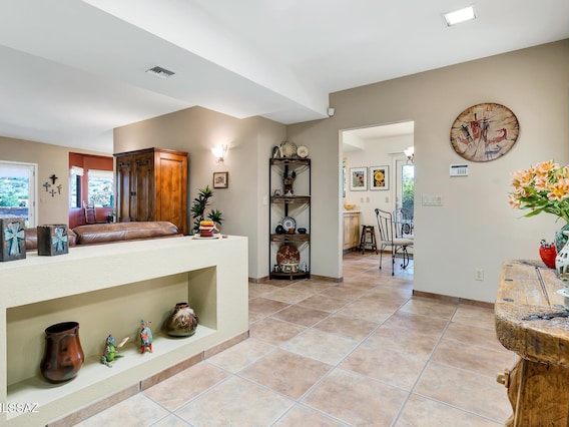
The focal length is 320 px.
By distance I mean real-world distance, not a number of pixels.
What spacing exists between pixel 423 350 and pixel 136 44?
3165mm

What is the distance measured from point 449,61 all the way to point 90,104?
504 cm

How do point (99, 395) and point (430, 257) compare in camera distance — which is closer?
point (99, 395)

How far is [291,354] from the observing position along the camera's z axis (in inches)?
94.4

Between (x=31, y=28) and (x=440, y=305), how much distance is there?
4.42 metres

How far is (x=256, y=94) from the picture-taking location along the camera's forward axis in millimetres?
3530

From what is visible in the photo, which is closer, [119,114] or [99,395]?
[99,395]

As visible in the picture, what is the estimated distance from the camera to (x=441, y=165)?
12.4 feet

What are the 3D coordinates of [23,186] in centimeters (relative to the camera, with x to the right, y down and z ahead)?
(-638, -65, 764)

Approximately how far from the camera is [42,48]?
7.93 feet

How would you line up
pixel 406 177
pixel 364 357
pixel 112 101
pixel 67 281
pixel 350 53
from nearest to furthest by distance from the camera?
pixel 67 281 < pixel 364 357 < pixel 350 53 < pixel 112 101 < pixel 406 177

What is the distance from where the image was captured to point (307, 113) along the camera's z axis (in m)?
4.41

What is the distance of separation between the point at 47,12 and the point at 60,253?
152 cm

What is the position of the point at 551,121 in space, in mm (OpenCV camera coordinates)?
(2567, -883, 3207)

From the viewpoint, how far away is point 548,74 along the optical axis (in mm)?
3220

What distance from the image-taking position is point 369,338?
2.70 m

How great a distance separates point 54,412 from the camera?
1496 mm

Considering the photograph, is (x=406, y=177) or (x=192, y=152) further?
(x=406, y=177)

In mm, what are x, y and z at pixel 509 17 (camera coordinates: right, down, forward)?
(1905, -1663, 2812)

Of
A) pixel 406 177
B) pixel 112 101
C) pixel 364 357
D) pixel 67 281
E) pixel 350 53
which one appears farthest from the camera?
pixel 406 177

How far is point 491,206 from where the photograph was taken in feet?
11.5

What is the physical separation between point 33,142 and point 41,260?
8.21 metres

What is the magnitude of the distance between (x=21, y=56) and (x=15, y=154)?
17.8 feet
